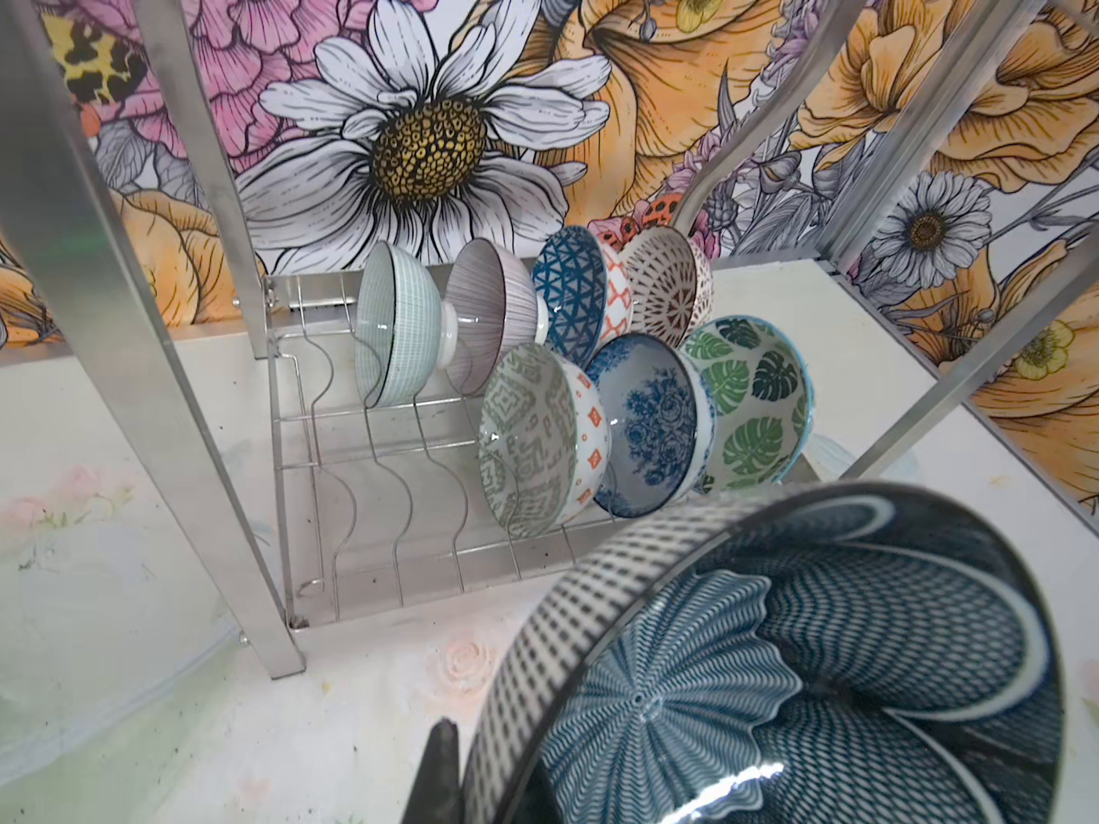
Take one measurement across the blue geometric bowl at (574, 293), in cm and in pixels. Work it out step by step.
Real span ~ 9.9 cm
Opposite edges: (569, 227), (597, 347)
Span in the image = sqrt((597 - 569)**2 + (347 - 227)**2) = 123 px
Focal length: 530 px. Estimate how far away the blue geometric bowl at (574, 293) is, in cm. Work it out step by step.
Depth = focal length * real span / span in the image = 530 * 9.9 / 123 = 42.7 cm
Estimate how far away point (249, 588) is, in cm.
23.6
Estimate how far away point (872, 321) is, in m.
0.612
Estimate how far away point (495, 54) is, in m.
0.420
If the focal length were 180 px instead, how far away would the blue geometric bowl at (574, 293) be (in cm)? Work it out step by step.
Depth = focal length * real span / span in the image = 180 * 9.9 / 123 = 14.5 cm
